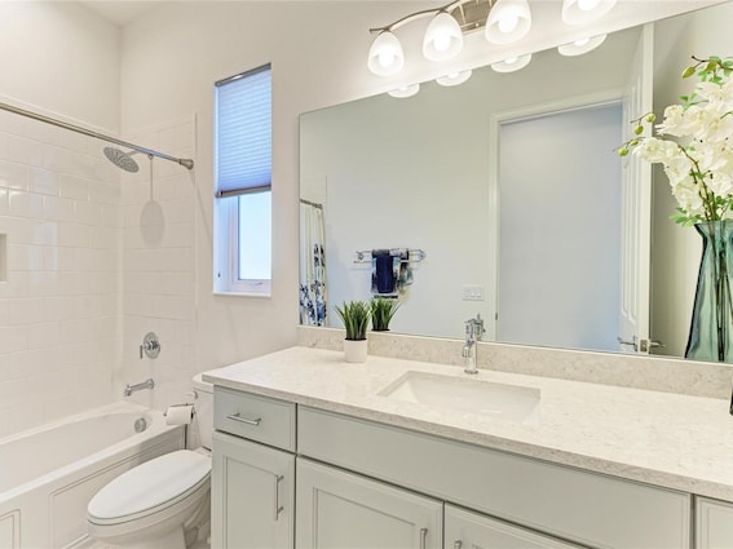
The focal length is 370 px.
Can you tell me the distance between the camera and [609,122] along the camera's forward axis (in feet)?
3.69

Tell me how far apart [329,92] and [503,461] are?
1492 mm

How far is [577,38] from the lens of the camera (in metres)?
1.16

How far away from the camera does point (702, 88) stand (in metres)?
0.80

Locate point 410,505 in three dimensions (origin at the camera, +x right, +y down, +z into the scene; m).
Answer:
(0.10, 0.54, 0.86)

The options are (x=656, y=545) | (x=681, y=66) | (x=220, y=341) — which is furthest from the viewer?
(x=220, y=341)

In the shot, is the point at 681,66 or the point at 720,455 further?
the point at 681,66

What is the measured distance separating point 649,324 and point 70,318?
2.68 m

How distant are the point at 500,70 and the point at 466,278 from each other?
72 centimetres

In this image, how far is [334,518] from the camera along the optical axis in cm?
96

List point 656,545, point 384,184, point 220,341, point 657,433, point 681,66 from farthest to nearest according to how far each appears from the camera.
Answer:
1. point 220,341
2. point 384,184
3. point 681,66
4. point 657,433
5. point 656,545

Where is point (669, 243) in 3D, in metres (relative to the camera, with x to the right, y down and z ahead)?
(0.85, -0.09, 1.05)

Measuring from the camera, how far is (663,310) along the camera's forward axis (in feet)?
3.49

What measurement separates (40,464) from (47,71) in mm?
2077

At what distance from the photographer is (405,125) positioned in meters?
1.44

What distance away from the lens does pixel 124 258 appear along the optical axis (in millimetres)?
2289

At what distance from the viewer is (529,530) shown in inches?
29.5

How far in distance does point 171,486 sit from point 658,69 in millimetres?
2150

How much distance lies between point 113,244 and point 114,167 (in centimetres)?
49

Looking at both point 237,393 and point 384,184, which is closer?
point 237,393

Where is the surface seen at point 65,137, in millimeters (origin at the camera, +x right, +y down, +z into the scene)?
(-1694, -771, 2018)

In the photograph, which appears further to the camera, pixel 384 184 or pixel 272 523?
pixel 384 184

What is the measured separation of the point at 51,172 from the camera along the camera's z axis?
1963 mm
